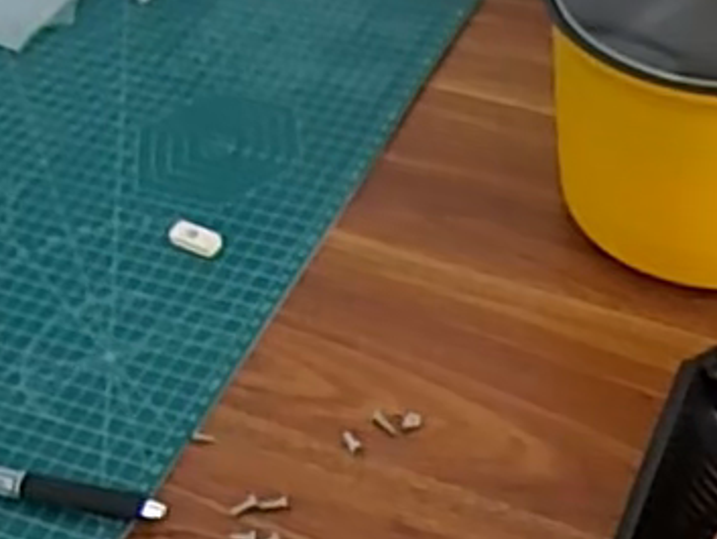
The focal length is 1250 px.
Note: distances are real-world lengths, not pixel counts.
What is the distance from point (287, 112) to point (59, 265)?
0.509ft

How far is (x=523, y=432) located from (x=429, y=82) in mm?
260

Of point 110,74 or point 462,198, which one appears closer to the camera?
point 462,198

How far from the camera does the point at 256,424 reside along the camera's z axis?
553 millimetres

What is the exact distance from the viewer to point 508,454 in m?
0.523

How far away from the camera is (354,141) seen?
689mm

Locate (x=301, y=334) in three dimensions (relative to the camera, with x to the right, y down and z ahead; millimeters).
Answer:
(-26, 31, 591)

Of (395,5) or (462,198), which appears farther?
(395,5)

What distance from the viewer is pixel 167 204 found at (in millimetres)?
667

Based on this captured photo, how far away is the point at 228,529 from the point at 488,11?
1.252 ft

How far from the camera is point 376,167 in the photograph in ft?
2.202

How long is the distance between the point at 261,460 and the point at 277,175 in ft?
0.618

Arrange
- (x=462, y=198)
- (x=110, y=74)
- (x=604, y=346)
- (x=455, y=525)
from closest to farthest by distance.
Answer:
(x=455, y=525)
(x=604, y=346)
(x=462, y=198)
(x=110, y=74)

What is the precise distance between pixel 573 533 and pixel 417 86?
31.3 centimetres

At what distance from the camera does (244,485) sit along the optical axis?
529 mm

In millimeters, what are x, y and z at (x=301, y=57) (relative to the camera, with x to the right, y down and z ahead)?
(-32, -121, 747)

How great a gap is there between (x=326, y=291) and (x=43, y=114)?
224mm

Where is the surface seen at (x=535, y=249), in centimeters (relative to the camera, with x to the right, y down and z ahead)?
(8.8, -1.0, 61.9)

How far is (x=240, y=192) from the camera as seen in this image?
66.7cm

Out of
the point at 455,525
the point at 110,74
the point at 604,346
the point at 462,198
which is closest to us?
the point at 455,525

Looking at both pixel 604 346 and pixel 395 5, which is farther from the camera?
pixel 395 5

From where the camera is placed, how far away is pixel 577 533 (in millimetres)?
490

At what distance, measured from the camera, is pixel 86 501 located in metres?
0.533
